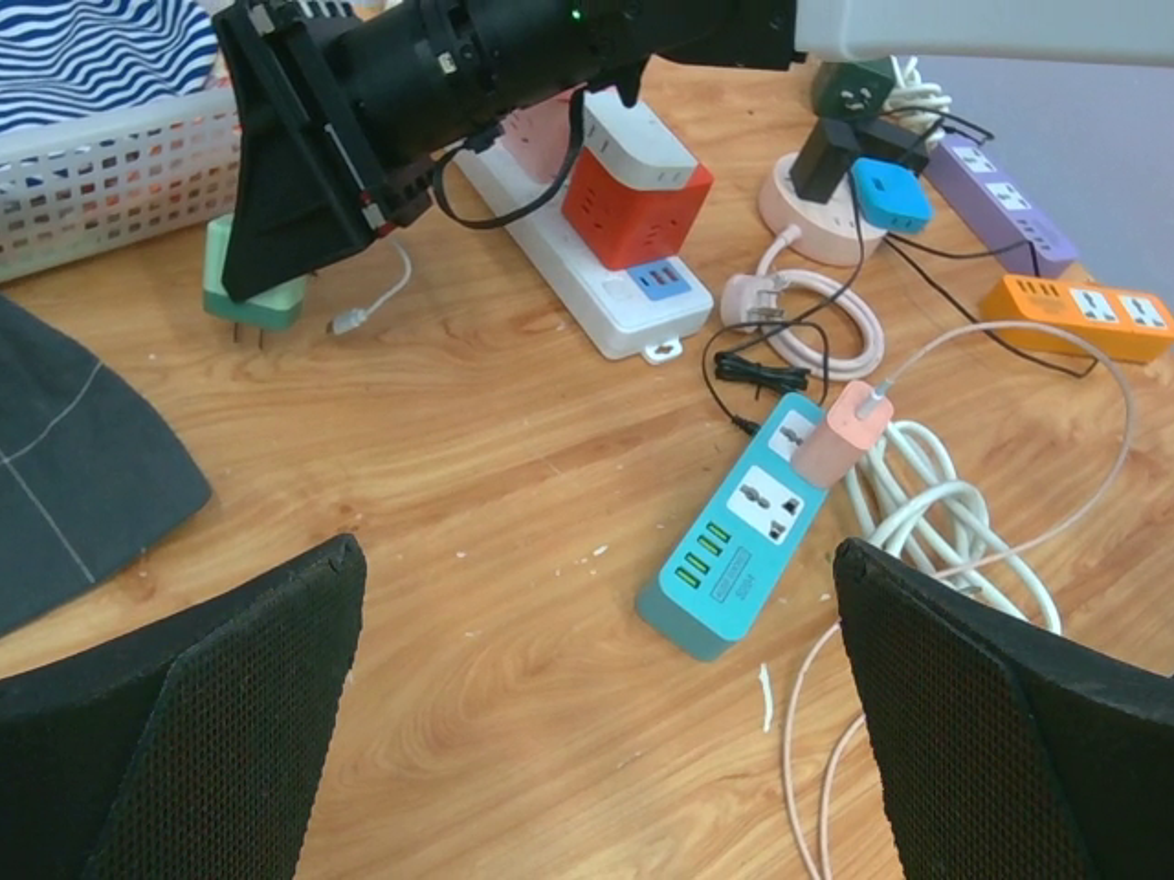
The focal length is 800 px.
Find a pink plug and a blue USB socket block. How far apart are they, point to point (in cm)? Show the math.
Pink plug: at (850, 431), depth ~ 38.8 cm
Blue USB socket block: at (705, 600), depth ~ 36.5 cm
Offset in the image plane ~ 10.8 cm
Depth offset = 38.8 - 36.5 = 2.3 cm
Straight-line distance = sqrt(offset in the image plane**2 + depth offset**2) = sqrt(10.8**2 + 2.3**2) = 11.0 cm
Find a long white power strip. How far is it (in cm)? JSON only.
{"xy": [639, 307], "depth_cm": 46.9}
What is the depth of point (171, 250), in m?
0.431
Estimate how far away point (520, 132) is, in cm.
50.2
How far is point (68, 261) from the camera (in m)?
0.397
